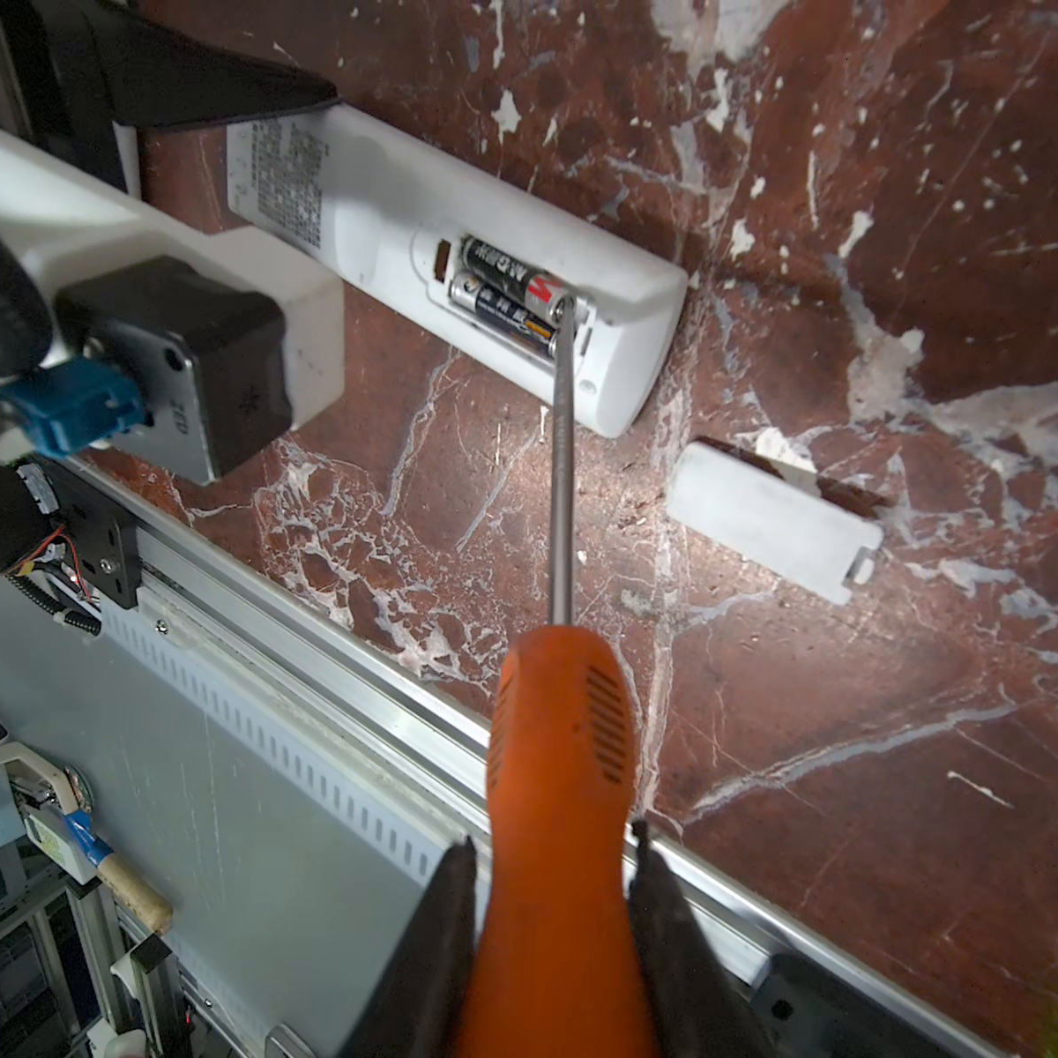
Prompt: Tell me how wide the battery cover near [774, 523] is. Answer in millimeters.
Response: 24 millimeters

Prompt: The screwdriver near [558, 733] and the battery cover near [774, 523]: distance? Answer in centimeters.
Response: 11.5 centimeters

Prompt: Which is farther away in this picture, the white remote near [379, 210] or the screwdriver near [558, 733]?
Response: the white remote

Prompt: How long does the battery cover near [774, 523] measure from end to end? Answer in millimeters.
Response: 61 millimeters

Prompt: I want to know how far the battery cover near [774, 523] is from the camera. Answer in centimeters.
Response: 17.4 centimeters

